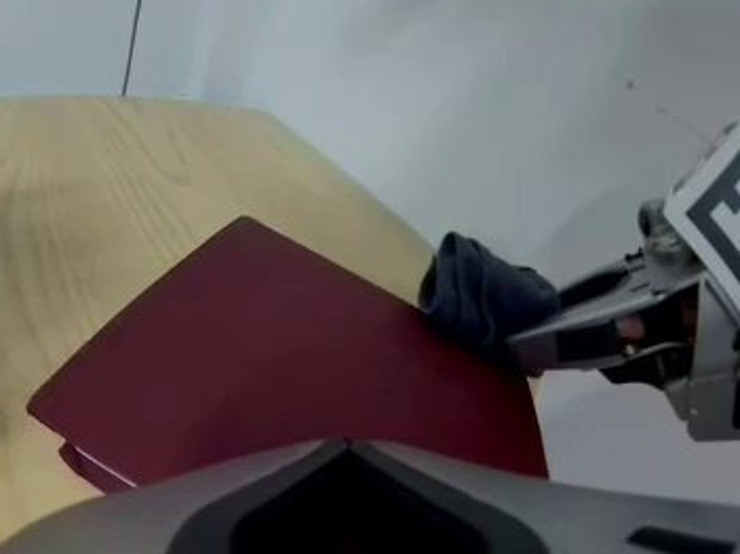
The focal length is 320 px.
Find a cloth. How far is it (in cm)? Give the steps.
Position in the image: (481, 298)
Endpoints: (466, 343), (506, 264)
Size in pixels = sqrt((506 - 466)**2 + (343 - 264)**2) = 89 px
Actual size ~ 5.3 cm
Distance = focal length * actual size / size in pixels = 320 * 5.3 / 89 = 19.1 cm
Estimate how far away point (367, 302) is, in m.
0.181
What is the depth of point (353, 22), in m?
0.391
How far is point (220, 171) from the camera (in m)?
0.315
